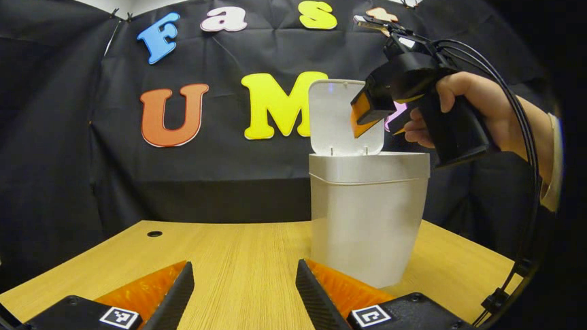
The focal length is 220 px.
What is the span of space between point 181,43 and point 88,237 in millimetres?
1025

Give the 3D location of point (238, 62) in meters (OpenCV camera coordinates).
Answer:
(-0.198, -0.471, 0.762)

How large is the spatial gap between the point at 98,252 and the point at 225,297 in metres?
0.380

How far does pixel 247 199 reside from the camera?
2.448ft

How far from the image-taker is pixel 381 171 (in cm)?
28.2

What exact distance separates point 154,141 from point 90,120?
1.204ft

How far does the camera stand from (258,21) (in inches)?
30.96

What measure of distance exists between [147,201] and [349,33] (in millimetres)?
1253

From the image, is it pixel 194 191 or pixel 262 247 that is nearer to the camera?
pixel 262 247

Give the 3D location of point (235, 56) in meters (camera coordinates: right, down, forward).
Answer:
(-0.209, -0.507, 0.760)

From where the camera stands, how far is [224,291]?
0.311 metres

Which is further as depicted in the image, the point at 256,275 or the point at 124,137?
the point at 124,137

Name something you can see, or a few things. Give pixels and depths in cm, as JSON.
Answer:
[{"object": "white bin", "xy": [366, 218], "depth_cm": 29.2}, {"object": "desk", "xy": [237, 265], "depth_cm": 41.3}]

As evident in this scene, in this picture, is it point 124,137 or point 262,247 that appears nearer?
point 262,247

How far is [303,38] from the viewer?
2.707ft

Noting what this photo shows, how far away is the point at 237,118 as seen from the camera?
2.484 feet

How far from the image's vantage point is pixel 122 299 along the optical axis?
0.196ft

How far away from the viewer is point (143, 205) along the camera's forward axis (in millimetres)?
672
